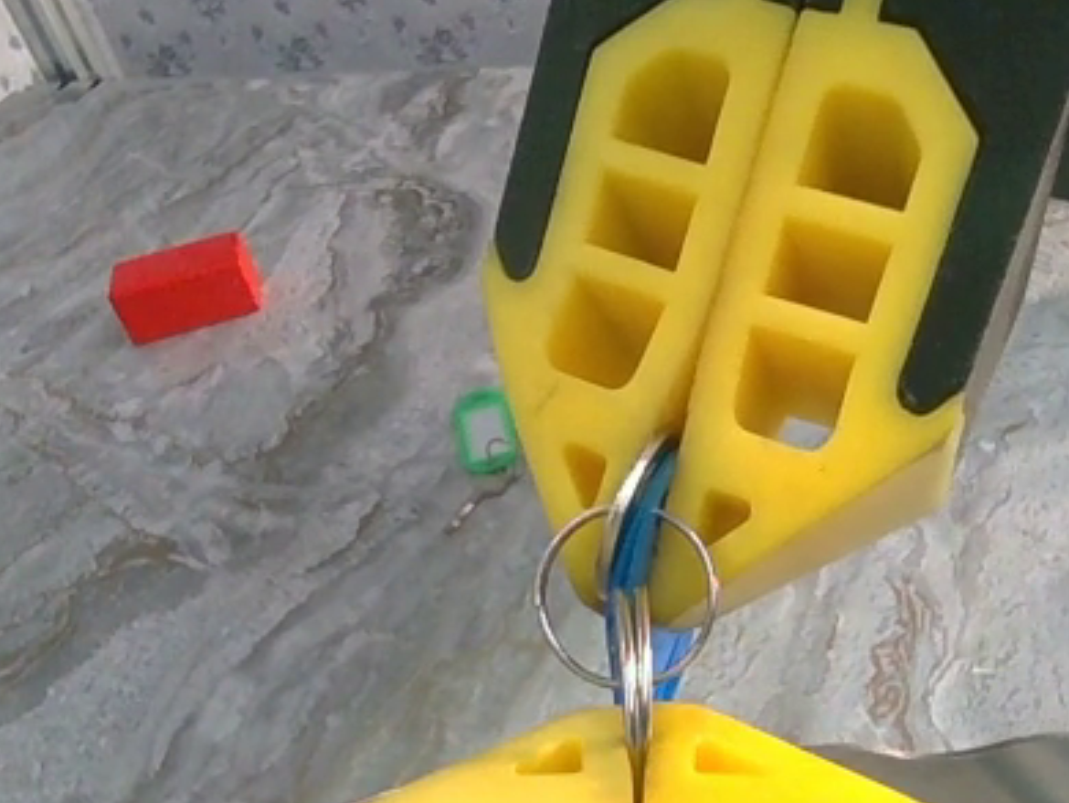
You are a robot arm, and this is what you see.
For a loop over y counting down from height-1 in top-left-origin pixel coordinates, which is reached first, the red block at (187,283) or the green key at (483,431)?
the green key
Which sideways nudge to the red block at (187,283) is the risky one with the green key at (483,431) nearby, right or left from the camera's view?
right
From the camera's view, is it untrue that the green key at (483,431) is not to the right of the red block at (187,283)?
yes
